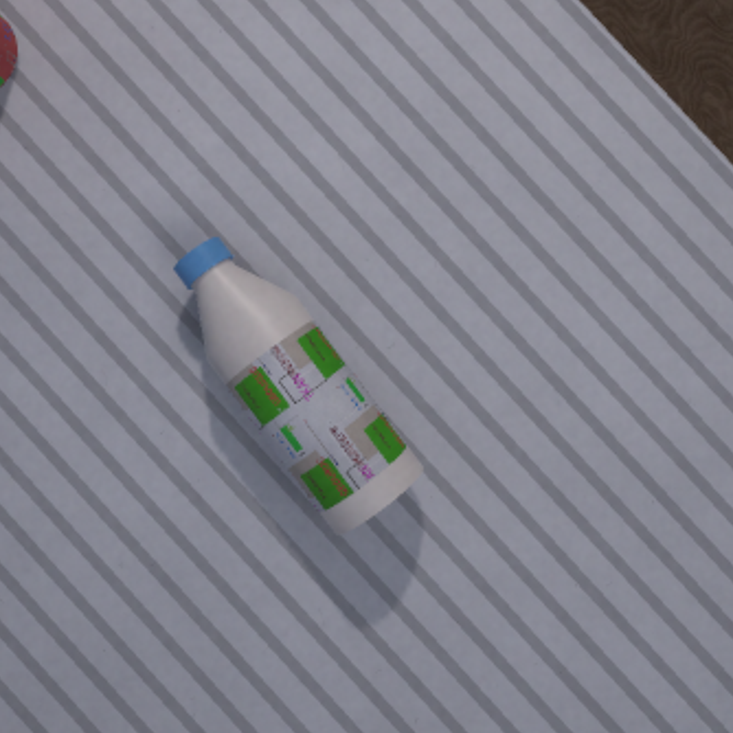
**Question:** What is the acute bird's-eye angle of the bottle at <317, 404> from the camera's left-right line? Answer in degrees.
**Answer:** 53

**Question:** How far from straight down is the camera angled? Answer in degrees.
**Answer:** 1

